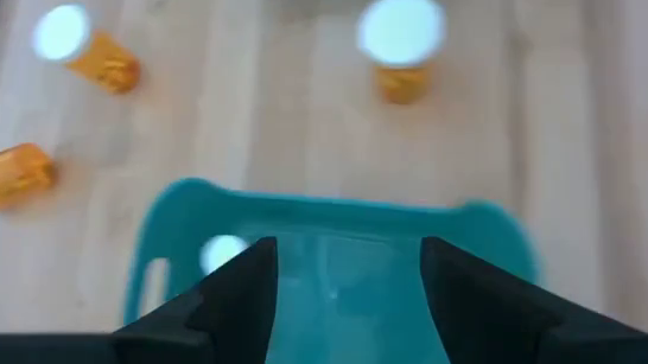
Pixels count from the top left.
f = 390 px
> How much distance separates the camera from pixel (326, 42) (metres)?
0.301 metres
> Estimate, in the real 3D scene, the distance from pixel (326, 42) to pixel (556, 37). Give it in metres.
0.161 metres
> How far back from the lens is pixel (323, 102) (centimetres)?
29.1 centimetres
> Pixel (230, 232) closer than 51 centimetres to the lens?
yep
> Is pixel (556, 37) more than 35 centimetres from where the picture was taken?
nope
